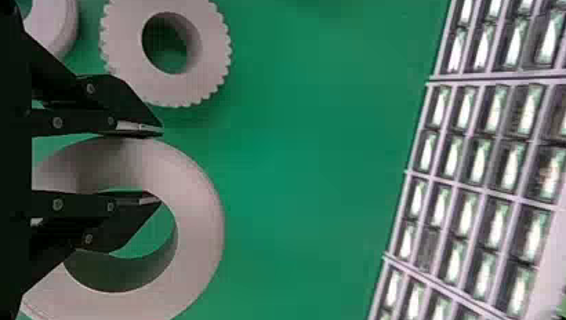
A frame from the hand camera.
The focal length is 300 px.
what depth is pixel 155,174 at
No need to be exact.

Approx. 15 cm.

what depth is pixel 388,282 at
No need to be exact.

Approx. 55 cm.

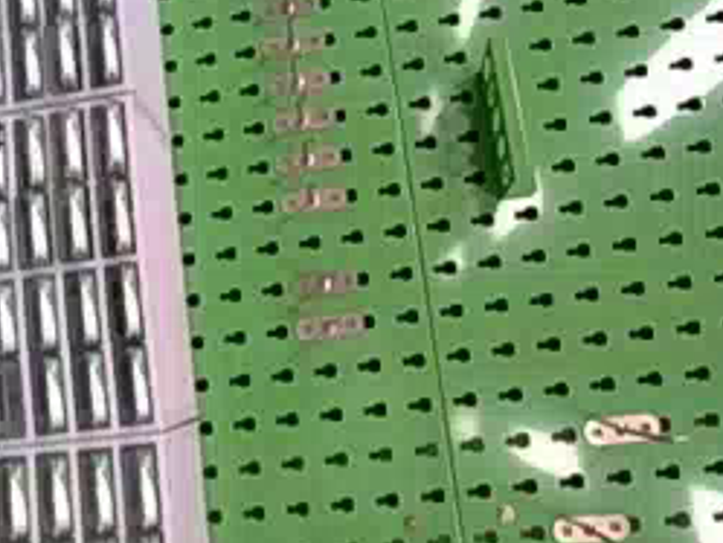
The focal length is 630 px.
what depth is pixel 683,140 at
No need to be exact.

Approx. 77 cm.

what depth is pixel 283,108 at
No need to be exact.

Approx. 76 cm.

